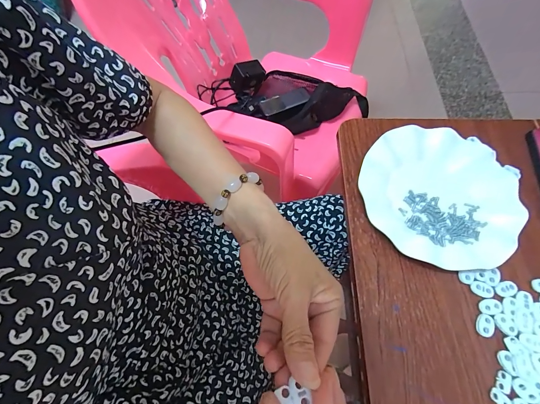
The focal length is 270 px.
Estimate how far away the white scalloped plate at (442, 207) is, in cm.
34.3
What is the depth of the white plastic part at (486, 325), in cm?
28.8
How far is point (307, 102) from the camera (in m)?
0.66
